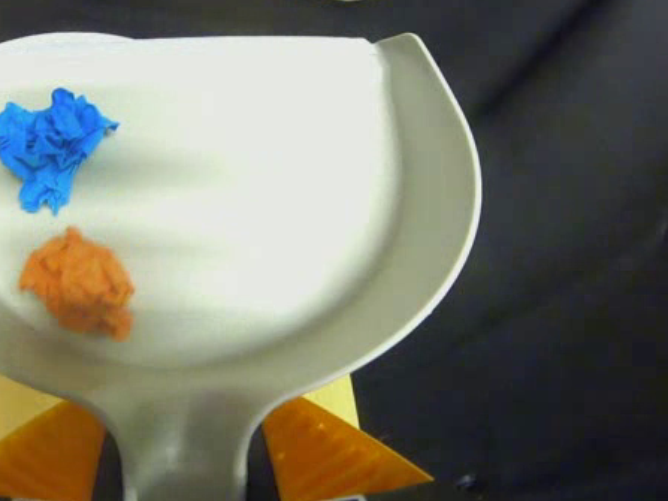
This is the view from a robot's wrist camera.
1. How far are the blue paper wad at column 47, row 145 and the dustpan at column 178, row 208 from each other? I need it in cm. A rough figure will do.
6 cm
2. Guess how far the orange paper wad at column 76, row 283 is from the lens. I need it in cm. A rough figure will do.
14 cm
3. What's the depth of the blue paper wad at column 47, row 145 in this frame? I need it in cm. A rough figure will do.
14 cm
